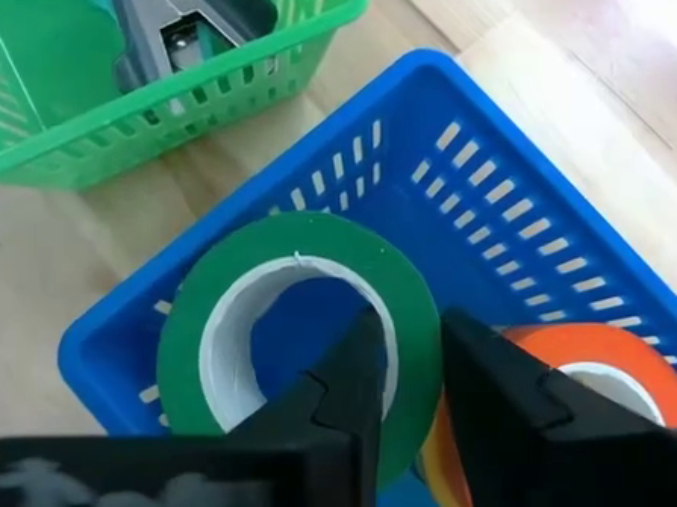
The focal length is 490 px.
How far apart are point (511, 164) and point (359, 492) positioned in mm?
86

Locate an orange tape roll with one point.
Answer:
(605,377)

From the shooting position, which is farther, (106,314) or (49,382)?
(49,382)

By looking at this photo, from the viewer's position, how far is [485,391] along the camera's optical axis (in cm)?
7.5

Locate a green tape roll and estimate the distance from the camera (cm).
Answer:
(297, 336), 16.0 cm

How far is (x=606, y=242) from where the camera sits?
0.11 m

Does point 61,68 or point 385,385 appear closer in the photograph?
point 385,385

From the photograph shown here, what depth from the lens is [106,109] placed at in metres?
0.12

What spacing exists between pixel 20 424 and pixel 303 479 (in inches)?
6.16

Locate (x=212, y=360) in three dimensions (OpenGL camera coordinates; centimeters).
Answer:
(-2.6, -2.2, -10.4)

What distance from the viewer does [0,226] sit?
0.17 m

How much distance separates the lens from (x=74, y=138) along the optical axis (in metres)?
0.12

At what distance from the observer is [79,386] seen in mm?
105

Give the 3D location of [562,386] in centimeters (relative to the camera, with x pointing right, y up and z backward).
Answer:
(3.2, -1.9, -6.7)

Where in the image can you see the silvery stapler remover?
(180, 35)

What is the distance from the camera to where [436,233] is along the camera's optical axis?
0.556ft

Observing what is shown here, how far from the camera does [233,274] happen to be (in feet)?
0.34

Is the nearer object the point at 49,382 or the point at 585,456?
the point at 585,456

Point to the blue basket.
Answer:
(500,208)

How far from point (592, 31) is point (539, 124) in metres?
0.05

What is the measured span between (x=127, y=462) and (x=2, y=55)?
18.0 centimetres
